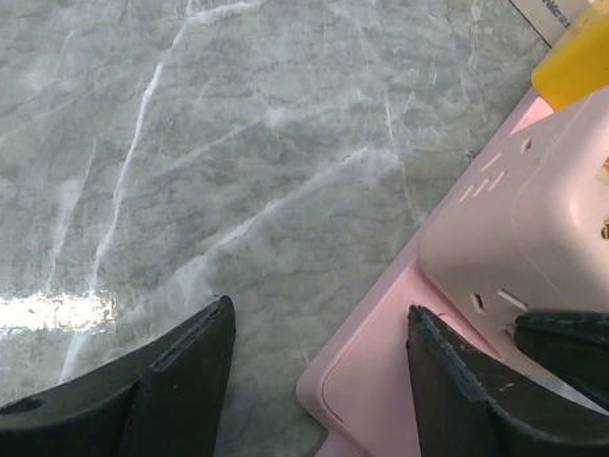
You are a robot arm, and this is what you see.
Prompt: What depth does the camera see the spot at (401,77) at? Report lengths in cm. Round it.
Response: Estimated at 21 centimetres.

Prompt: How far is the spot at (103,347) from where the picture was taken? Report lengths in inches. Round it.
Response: It's 6 inches away.

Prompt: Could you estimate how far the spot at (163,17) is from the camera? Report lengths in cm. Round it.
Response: It's roughly 18 centimetres from the lens.

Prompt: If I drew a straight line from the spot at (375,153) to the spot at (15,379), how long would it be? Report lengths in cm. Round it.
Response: I get 14 centimetres.

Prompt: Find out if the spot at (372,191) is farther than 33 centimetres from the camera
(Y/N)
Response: N

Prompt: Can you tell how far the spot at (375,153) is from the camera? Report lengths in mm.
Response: Approximately 196 millimetres.

